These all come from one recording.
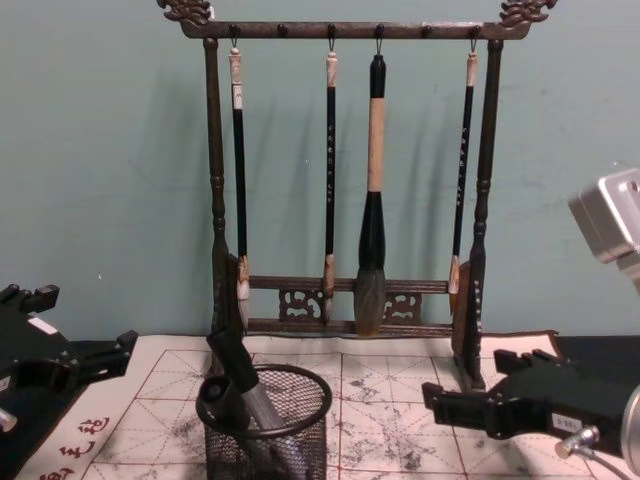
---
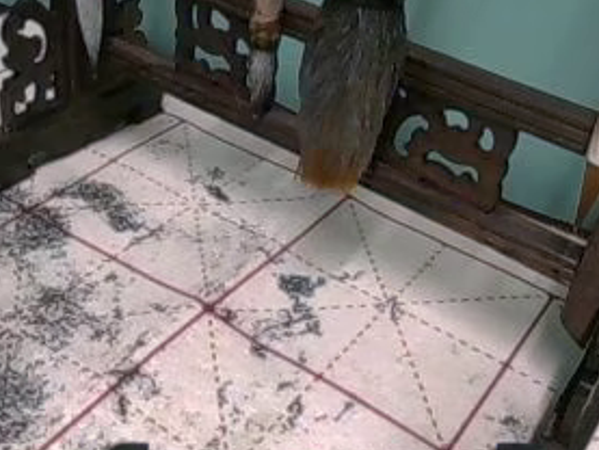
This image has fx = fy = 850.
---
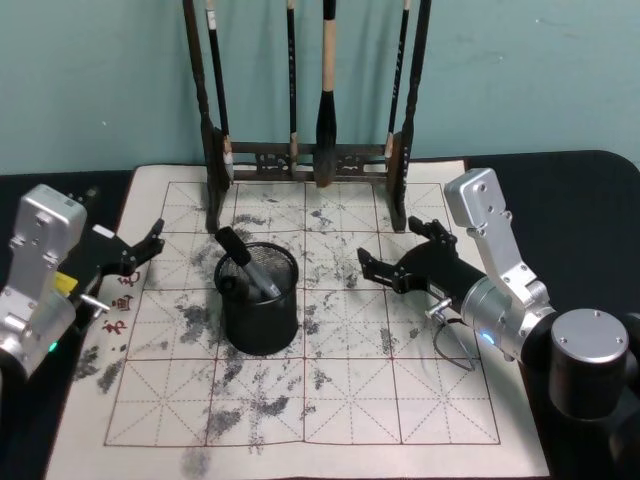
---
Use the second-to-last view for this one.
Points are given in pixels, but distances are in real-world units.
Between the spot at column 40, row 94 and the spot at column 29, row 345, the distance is 12.2 centimeters.
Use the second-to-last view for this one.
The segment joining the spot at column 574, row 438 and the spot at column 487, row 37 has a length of 19.4 centimeters.
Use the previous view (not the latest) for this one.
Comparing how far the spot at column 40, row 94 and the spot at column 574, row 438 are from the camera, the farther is the spot at column 40, row 94.
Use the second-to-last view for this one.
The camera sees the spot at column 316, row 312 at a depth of 32.4 centimeters.
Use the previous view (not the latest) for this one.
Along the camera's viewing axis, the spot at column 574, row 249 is 27.2 centimeters out.
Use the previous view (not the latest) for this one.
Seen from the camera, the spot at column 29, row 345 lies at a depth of 29.6 centimeters.
